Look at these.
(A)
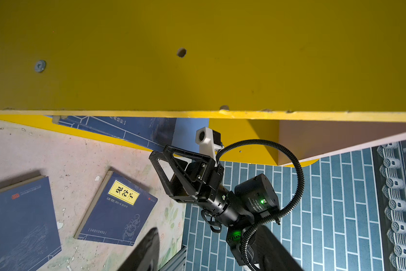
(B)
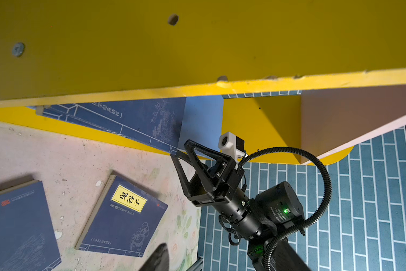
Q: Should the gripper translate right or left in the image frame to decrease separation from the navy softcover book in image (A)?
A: Left
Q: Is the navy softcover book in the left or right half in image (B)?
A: Left
